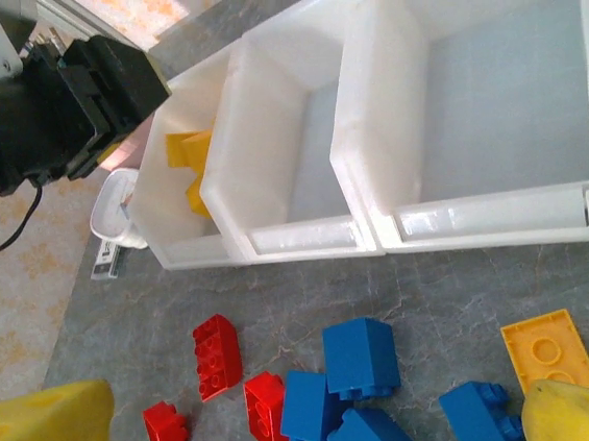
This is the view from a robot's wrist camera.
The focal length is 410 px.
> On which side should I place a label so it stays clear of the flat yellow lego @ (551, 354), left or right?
left
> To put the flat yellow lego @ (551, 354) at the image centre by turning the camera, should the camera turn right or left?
right
